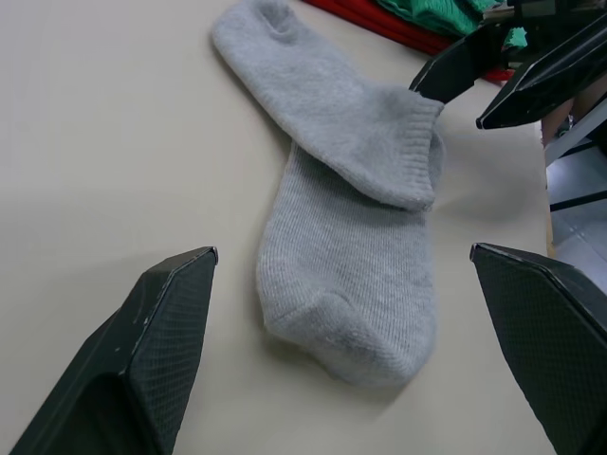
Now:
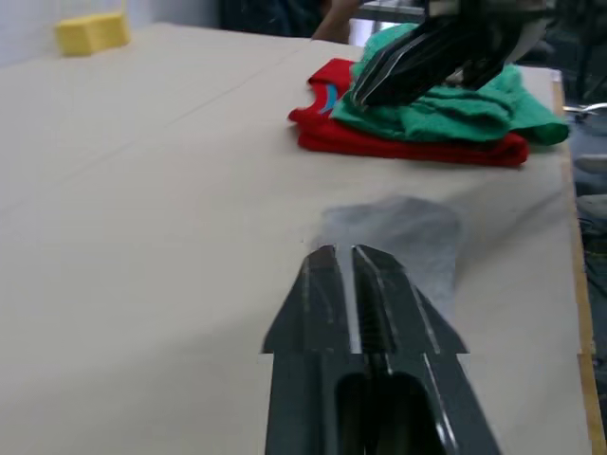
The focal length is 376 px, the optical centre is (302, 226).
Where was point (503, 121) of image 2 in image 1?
hidden
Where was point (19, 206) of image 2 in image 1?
out of view
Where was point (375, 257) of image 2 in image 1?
on the gripper
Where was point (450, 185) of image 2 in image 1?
hidden
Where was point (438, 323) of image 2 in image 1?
on the gripper
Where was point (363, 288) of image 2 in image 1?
on the gripper
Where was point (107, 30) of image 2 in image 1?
out of view
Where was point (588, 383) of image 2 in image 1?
hidden
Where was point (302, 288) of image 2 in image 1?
on the gripper
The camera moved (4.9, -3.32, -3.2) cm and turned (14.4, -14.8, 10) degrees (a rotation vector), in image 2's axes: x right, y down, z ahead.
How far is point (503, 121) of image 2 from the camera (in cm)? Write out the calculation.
Match in image 1: hidden, so can't triangulate
Depth by eye ≈ 32.6 cm
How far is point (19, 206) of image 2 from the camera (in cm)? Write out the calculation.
Match in image 1: out of view, so can't triangulate
Depth by eye ≈ 28.2 cm
